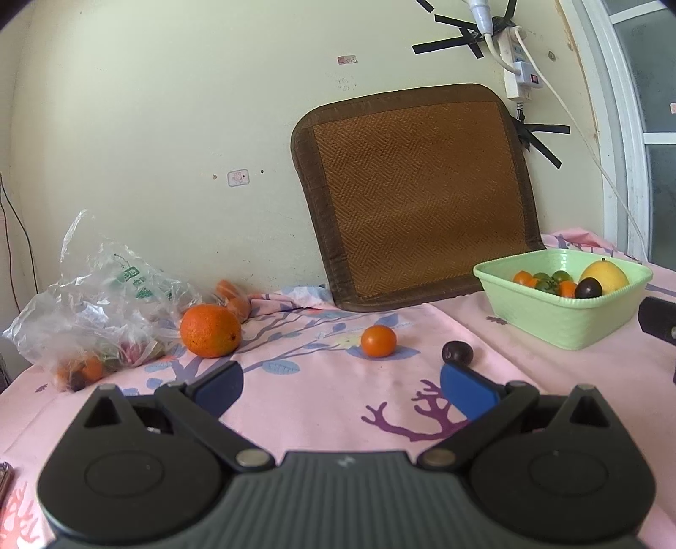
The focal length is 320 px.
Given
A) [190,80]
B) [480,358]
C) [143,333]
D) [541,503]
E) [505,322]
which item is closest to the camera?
[541,503]

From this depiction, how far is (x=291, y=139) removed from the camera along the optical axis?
0.435 m

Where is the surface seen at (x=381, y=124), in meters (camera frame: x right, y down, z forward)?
(0.055, -0.254, 0.433)

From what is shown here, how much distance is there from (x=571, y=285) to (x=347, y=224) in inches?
12.90

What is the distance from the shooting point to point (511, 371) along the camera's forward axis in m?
0.210

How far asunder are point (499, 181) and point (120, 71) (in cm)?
71.8

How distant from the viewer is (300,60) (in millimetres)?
404

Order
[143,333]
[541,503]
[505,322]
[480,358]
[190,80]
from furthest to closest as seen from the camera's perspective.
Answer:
[190,80] → [143,333] → [505,322] → [480,358] → [541,503]

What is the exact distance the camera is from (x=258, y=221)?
474mm

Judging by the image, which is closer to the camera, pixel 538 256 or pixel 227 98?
pixel 538 256

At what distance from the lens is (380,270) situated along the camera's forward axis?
0.497 m

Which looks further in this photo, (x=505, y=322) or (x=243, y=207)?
(x=243, y=207)

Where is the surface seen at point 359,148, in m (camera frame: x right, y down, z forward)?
(0.022, -0.214, 0.443)

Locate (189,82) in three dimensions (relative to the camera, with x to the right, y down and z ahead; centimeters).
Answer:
(-25.8, -34.4, 39.0)

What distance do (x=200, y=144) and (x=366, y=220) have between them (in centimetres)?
29.5

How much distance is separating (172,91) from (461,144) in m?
0.493

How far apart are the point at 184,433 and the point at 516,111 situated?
2.099ft

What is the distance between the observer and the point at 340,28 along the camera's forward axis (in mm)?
391

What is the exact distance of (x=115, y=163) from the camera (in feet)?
1.342

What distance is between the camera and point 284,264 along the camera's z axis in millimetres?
498

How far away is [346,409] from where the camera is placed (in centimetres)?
21.8

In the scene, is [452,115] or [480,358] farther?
[452,115]

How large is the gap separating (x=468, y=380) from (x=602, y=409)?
5.8cm
